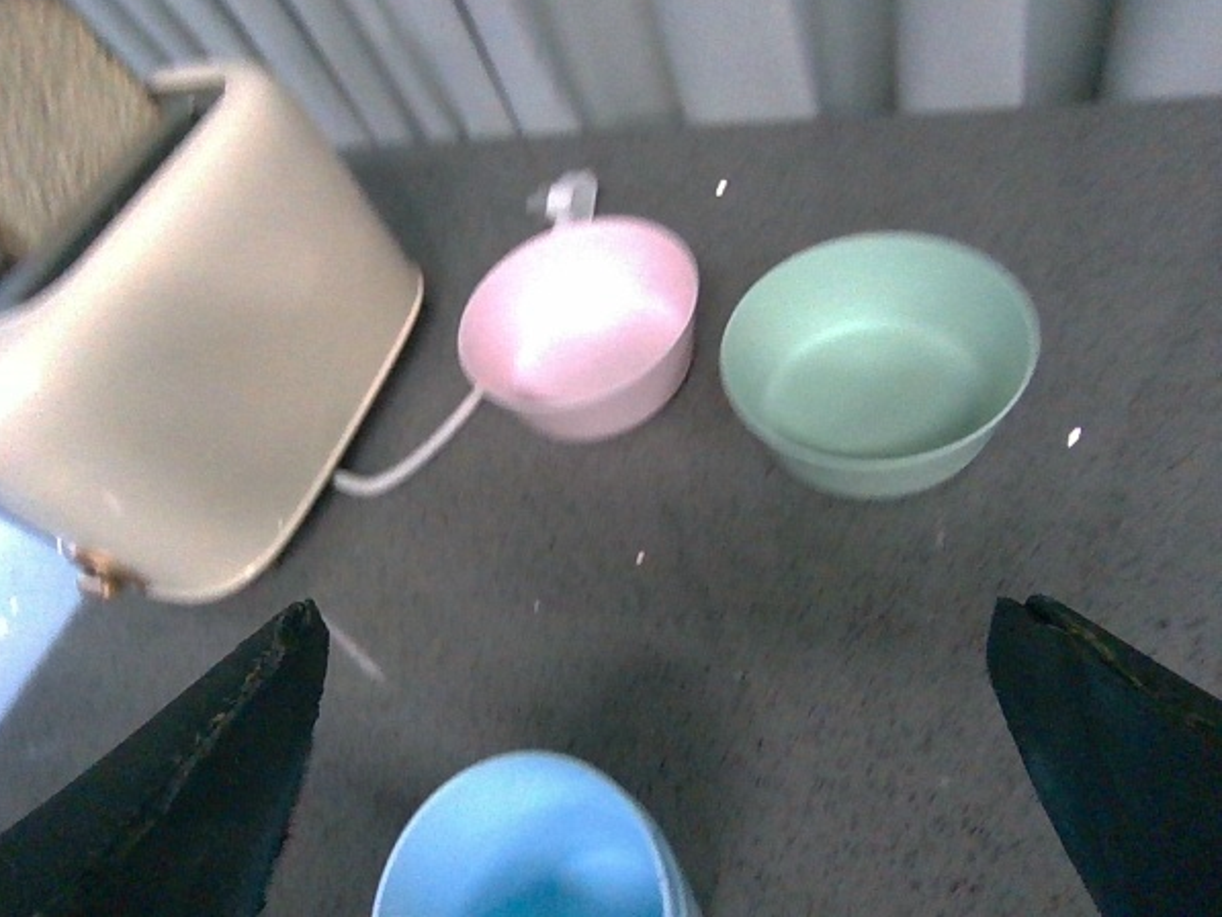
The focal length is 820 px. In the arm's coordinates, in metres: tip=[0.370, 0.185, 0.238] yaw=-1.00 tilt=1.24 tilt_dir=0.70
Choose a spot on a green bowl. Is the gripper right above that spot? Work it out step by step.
Green bowl: pixel (879, 355)
Going straight down, the gripper lands at: (818, 913)
Gap right in the picture ~ 0.066 m
Gap up in the picture ~ 0.214 m
Picture right, in the arm's axes = (cos(yaw), sin(yaw)) = (cos(-1.00), sin(-1.00)) = (0.540, -0.841)
Picture up, in the arm's axes = (-sin(yaw), cos(yaw)) = (0.841, 0.540)
Move = gap right * picture right + gap up * picture up = 0.066 * (0.540, -0.841) + 0.214 * (0.841, 0.540) = (0.216, 0.060) m
Target = tip + move = (0.370, 0.185) + (0.216, 0.060) = (0.586, 0.245) m
Distance to move = sqrt(0.216**2 + 0.060**2) = 0.224 m
Lined up (within 0.02 m)? 0.224 >= 0.02, so no
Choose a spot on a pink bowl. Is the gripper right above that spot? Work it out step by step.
Pink bowl: pixel (578, 328)
Going straight down, the gripper lands at: (818, 913)
Gap right in the picture ~ -0.074 m
Gap up in the picture ~ 0.270 m
Picture right, in the arm's axes = (cos(yaw), sin(yaw)) = (cos(-1.00), sin(-1.00)) = (0.540, -0.841)
Picture up, in the arm's axes = (-sin(yaw), cos(yaw)) = (0.841, 0.540)
Move = gap right * picture right + gap up * picture up = -0.074 * (0.540, -0.841) + 0.270 * (0.841, 0.540) = (0.187, 0.208) m
Target = tip + move = (0.370, 0.185) + (0.187, 0.208) = (0.557, 0.393) m
Distance to move = sqrt(0.187**2 + 0.208**2) = 0.280 m
Lined up (within 0.02 m)? 0.280 >= 0.02, so no
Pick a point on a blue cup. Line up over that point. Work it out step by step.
Blue cup: pixel (533, 834)
Going straight down, the gripper lands at: (818, 913)
Gap right in the picture ~ -0.076 m
Gap up in the picture ~ 0.017 m
Picture right, in the arm's axes = (cos(yaw), sin(yaw)) = (cos(-1.00), sin(-1.00)) = (0.540, -0.841)
Picture up, in the arm's axes = (-sin(yaw), cos(yaw)) = (0.841, 0.540)
Move = gap right * picture right + gap up * picture up = -0.076 * (0.540, -0.841) + 0.017 * (0.841, 0.540) = (-0.027, 0.073) m
Target = tip + move = (0.370, 0.185) + (-0.027, 0.073) = (0.343, 0.258) m
Distance to move = sqrt((-0.027)**2 + 0.073**2) = 0.078 m
Lined up to begin with (within 0.02 m)? 0.078 >= 0.02, so no
